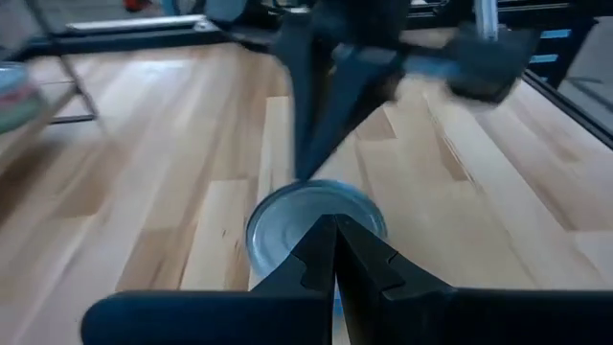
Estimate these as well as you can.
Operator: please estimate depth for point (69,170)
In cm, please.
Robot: 29.5 cm
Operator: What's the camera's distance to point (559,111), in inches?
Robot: 12.9 in
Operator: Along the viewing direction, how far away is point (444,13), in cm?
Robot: 51.8 cm
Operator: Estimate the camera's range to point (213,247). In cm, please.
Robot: 22.1 cm
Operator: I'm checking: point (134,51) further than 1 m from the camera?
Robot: No
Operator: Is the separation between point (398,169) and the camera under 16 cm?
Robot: No
